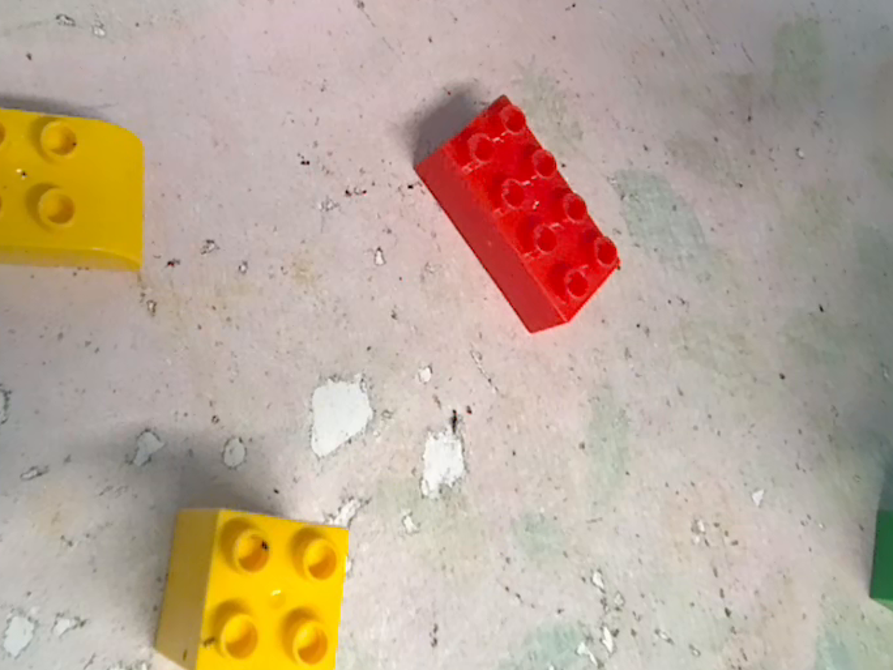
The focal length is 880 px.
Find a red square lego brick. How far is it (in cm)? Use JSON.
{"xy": [490, 173], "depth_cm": 26.9}
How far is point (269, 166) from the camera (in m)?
0.258
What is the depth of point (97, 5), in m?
0.248
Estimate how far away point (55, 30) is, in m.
0.241
